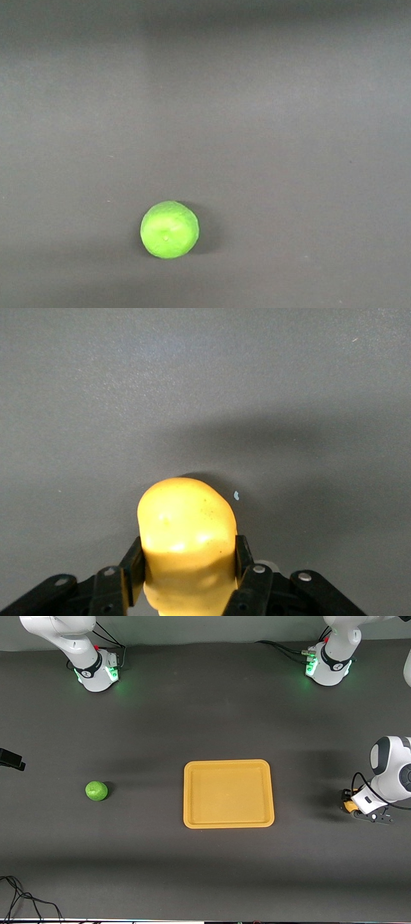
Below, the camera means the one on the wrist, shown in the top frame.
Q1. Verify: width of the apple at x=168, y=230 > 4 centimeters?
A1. Yes

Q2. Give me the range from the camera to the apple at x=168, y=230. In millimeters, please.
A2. In camera coordinates, the apple at x=168, y=230 has a depth of 478 millimeters.

